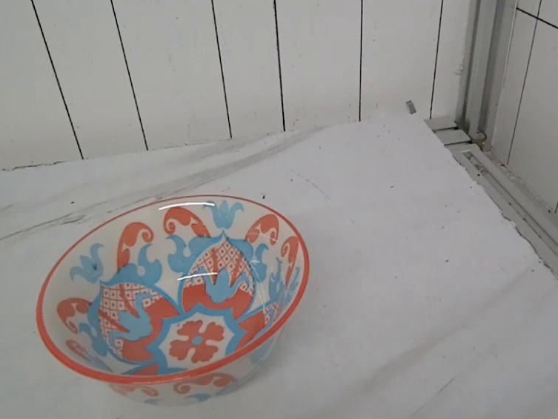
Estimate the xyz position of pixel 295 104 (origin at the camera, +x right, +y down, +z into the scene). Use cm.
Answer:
(1.8, -9.2, 47.4)

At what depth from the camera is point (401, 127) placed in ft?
1.552

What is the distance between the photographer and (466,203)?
0.364m

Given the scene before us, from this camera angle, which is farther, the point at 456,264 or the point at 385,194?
the point at 385,194

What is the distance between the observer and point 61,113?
0.449m

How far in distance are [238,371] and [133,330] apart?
2.96 inches

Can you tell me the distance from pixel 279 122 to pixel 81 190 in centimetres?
17.9

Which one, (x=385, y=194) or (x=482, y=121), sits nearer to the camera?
(x=385, y=194)

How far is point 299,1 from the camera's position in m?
0.431

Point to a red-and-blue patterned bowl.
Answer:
[174, 297]

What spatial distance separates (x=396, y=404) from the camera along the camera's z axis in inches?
9.19

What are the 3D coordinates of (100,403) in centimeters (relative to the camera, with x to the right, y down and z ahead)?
(-8.6, 8.9, 25.5)

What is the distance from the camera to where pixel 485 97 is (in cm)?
45.7

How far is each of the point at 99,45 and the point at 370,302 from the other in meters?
0.298

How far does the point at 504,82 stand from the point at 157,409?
0.374m

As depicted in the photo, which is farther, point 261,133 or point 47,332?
point 261,133

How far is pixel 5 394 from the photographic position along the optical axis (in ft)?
0.869

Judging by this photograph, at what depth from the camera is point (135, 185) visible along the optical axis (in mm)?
421
